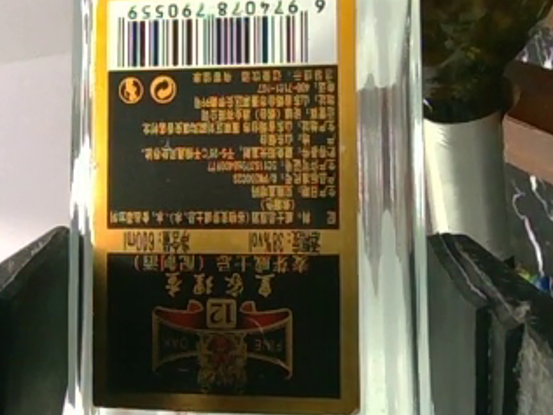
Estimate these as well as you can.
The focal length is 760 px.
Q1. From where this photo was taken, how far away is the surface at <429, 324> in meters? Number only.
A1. 0.133

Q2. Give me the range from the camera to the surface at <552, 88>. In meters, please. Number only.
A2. 0.226

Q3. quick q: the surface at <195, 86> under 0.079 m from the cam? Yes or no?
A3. no

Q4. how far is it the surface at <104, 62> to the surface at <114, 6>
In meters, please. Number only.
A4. 0.009

